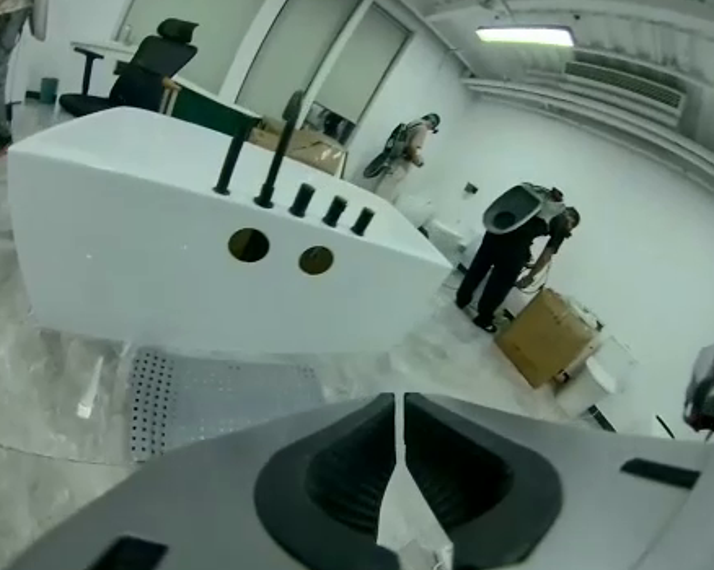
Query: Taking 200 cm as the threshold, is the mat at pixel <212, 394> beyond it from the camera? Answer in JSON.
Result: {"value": false}
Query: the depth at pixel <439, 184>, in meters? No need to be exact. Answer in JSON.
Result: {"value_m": 3.71}
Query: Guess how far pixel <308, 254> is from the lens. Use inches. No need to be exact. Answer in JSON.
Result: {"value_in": 28}
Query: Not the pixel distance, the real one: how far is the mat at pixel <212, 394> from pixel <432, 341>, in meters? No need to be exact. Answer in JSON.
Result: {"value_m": 1.25}
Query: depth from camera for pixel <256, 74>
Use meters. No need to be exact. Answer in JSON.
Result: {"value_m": 2.43}
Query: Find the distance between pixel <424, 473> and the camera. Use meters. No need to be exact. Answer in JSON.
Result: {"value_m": 0.08}
